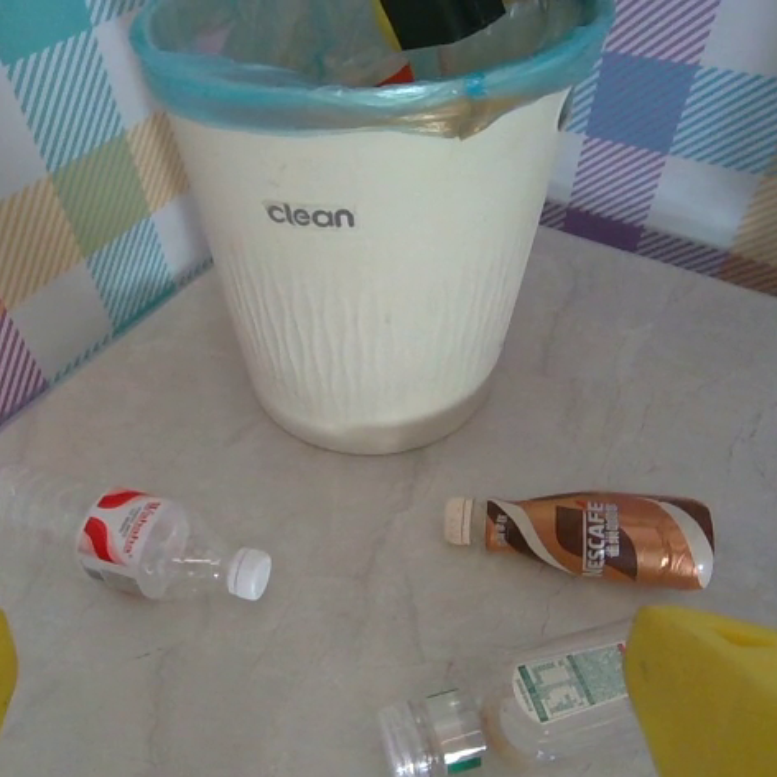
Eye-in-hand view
Is the gripper's left side, from the camera's view, the side facing the red-labelled bottle at pixel (134, 542)?
Yes.
Reading the picture like a line of English text, which of the green-labelled bottle at pixel (521, 718) or the red-labelled bottle at pixel (134, 542) would you reach last?
The green-labelled bottle.
